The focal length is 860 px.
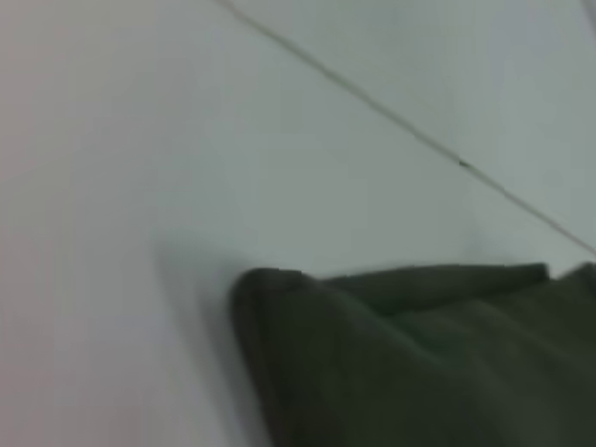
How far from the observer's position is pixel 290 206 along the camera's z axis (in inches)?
11.64

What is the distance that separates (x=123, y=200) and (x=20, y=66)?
0.141 ft

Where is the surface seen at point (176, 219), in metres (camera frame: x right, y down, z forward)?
(-0.034, -0.001, 0.244)

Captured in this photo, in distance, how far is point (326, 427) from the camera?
0.774 feet

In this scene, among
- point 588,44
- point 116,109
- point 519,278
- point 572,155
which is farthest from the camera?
point 588,44

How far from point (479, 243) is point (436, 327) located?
126mm

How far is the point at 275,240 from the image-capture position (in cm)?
27.9

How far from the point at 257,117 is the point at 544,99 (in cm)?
39.9

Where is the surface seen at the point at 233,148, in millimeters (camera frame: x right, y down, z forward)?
(-22, -25, 284)

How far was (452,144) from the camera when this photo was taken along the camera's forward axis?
451mm

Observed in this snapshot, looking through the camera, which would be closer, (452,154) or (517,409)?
(517,409)

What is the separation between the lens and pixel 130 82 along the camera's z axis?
257mm

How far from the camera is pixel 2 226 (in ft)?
0.64

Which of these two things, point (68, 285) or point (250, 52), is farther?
point (250, 52)

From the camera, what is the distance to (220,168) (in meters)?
0.27

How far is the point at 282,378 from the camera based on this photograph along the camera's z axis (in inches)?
9.50

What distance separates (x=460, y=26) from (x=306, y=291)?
0.35 meters

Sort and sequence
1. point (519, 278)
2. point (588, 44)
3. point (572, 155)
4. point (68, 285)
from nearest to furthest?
point (68, 285), point (519, 278), point (572, 155), point (588, 44)

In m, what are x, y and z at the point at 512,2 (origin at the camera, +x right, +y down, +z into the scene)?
(0.176, -0.182, 0.702)

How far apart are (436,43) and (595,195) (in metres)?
0.21

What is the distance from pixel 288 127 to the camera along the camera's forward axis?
0.32 m

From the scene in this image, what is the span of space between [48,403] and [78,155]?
70 mm

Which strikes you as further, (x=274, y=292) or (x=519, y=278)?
(x=519, y=278)
